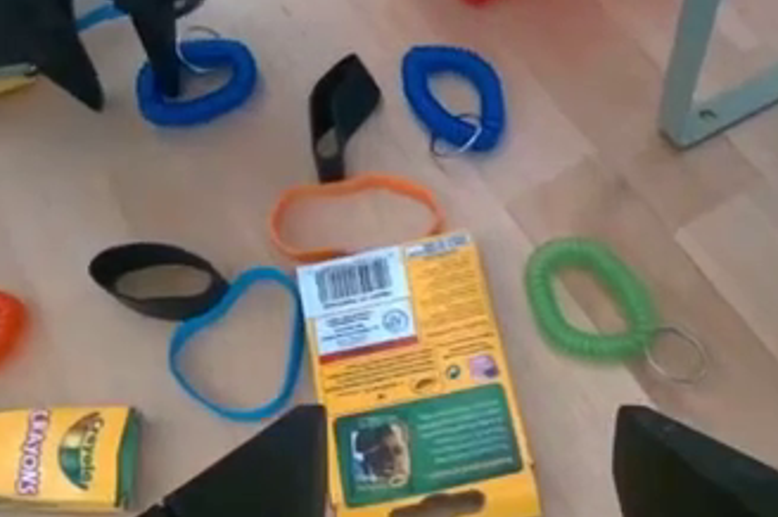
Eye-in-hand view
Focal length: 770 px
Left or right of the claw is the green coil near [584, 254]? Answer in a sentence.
Relative to my fingers, the green coil near [584, 254] is on my right.

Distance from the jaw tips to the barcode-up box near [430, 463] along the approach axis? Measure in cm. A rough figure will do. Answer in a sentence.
Along the tool axis, the barcode-up box near [430, 463] sits beyond the tool tip by 14 cm.

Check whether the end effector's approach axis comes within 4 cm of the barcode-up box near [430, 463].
no

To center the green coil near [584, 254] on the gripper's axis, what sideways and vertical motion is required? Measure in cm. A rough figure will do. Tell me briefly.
Shift 6 cm to the right and 3 cm down.

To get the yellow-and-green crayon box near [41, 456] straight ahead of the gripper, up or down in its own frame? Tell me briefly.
You'd move down.

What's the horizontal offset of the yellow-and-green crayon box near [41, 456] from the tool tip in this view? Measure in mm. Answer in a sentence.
To be in line with the yellow-and-green crayon box near [41, 456], the fingertips should slide 145 mm to the left.

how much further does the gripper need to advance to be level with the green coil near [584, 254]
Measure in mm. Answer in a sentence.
Moving straight along its axis, the tool tip reaches the level of the green coil near [584, 254] after 194 mm.

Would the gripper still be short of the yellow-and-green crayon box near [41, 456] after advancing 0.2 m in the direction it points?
no

